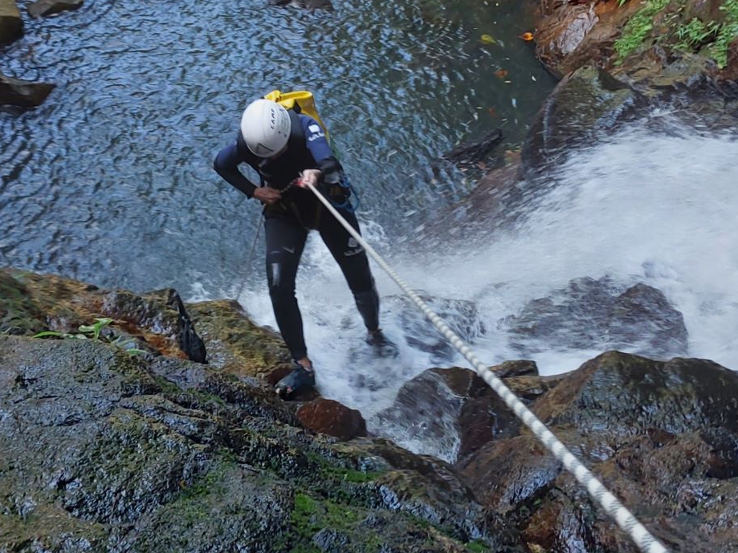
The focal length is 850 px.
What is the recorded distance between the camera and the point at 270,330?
6.79 meters

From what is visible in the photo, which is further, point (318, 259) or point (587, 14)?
point (587, 14)

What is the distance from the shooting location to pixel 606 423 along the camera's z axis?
4.05 meters

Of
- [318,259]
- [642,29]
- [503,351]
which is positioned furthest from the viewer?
[642,29]

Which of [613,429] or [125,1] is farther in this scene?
[125,1]

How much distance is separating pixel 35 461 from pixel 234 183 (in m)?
3.40

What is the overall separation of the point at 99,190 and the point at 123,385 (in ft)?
20.8

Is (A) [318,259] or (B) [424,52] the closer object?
(A) [318,259]

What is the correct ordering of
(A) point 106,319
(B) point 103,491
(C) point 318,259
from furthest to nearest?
1. (C) point 318,259
2. (A) point 106,319
3. (B) point 103,491

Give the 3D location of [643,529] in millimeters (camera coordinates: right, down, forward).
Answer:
(630, 579, 2000)

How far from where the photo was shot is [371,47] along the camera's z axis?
10853 millimetres

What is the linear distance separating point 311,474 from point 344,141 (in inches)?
277

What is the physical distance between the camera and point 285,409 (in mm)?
3778

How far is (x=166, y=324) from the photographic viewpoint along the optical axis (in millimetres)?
5288

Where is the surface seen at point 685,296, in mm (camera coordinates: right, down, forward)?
(2351, 143, 6374)

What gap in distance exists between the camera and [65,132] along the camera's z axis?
9.24 metres

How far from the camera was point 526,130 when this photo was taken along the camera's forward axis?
970 cm

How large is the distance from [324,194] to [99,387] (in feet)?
9.63

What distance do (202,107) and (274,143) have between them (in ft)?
16.6

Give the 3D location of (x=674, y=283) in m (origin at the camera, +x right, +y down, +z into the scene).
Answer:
(2.32, 0.05, 6.52)

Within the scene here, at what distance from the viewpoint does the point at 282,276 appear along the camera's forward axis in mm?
5834

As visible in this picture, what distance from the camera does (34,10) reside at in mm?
10728

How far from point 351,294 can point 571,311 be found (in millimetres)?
1925
